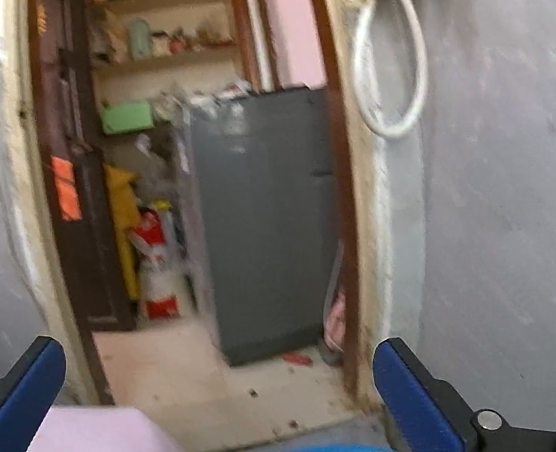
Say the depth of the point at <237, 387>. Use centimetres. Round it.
I'd estimate 107 centimetres.
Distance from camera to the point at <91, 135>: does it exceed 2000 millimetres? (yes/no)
No.
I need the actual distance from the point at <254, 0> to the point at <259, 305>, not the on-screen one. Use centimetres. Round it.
About 153 centimetres.
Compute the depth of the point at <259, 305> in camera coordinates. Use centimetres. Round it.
Roughly 116 centimetres from the viewpoint.
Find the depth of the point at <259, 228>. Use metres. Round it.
The point at <259, 228> sits about 1.11 metres away.
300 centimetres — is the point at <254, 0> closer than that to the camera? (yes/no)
Yes.
